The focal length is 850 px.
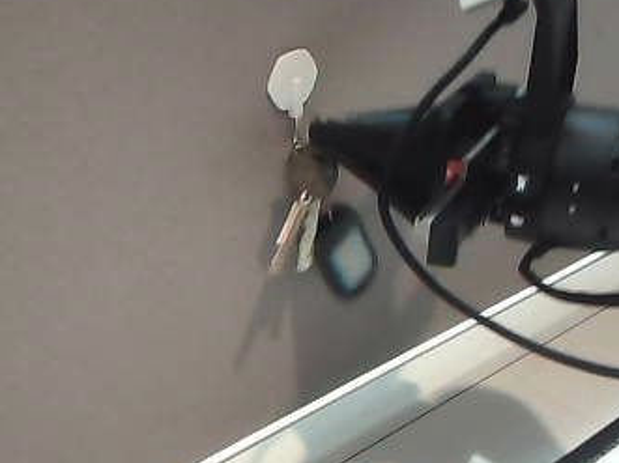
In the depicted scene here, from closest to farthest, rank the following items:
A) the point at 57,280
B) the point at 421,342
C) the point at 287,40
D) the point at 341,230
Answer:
the point at 57,280, the point at 287,40, the point at 341,230, the point at 421,342

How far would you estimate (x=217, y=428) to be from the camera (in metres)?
0.50

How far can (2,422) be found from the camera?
38.8 cm

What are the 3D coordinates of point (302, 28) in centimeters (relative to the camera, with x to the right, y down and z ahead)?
(-0.4, -9.9, 41.5)

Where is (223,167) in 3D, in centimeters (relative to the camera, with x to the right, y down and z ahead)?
(-4.2, -3.2, 41.7)

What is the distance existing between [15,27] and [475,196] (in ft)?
0.62

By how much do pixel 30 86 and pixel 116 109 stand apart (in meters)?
0.04

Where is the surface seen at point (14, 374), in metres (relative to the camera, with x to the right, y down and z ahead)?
(-0.135, 0.066, 0.381)

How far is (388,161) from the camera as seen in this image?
1.227 feet

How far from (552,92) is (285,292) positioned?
0.21 metres

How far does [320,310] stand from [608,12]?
0.932 feet

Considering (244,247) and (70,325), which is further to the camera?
(244,247)

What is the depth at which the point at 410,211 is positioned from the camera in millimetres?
369

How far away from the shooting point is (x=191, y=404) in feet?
1.56

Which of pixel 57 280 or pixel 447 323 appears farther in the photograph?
pixel 447 323

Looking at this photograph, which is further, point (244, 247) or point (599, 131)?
point (244, 247)

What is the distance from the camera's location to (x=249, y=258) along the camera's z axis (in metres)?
0.46

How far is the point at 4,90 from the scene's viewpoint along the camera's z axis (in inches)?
12.57

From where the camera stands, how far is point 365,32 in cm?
44.8

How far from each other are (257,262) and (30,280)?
0.447 feet

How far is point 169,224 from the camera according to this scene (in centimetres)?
40.9

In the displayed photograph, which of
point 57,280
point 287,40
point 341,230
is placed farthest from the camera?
point 341,230
